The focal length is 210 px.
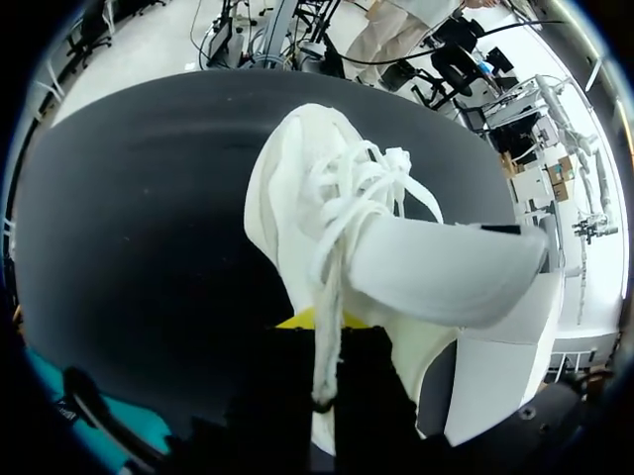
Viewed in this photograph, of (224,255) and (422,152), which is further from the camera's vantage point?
(422,152)

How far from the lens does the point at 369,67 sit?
3.714 feet

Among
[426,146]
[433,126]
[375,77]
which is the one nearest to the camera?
[426,146]

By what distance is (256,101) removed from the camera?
0.20 m

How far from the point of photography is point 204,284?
15.4 cm

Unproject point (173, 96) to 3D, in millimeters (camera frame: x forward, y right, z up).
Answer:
(163, -180, 166)

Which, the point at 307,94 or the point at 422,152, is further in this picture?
the point at 422,152

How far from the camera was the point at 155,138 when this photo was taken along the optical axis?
15.2 centimetres

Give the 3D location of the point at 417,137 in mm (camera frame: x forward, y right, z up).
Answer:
(278, 150, 150)

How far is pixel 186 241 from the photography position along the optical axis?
15.4cm

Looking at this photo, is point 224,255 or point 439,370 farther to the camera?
point 439,370

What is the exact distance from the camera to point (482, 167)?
0.36m

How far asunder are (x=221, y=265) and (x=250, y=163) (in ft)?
0.32

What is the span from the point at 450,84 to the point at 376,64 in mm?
932

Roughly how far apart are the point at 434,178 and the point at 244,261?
276 mm

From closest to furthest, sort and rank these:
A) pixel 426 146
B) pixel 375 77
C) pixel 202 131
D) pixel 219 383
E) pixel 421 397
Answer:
pixel 219 383, pixel 202 131, pixel 421 397, pixel 426 146, pixel 375 77

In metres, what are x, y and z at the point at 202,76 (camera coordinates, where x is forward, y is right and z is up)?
(0.179, -0.154, 0.202)

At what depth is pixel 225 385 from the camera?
141mm

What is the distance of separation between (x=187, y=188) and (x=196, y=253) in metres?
0.06

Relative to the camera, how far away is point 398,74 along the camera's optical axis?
4.165 ft

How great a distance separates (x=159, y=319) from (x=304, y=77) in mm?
328

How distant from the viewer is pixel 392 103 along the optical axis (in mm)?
276

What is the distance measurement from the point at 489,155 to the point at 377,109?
40.0cm
